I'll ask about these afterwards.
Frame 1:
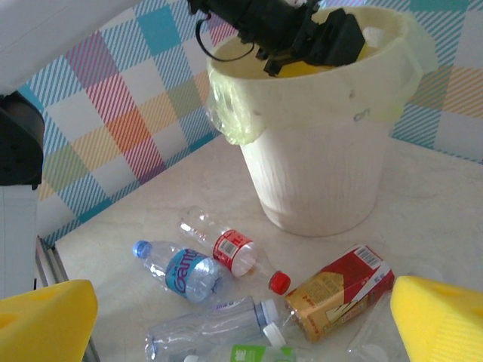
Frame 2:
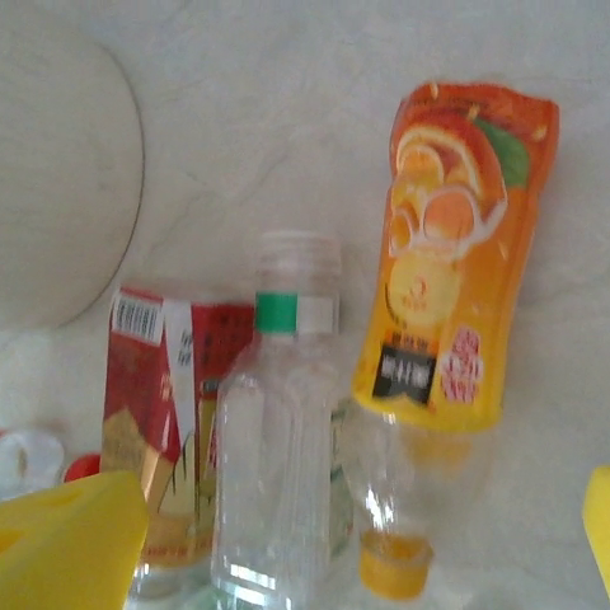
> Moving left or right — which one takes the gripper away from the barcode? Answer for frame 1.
left
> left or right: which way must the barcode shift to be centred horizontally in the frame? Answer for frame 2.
right
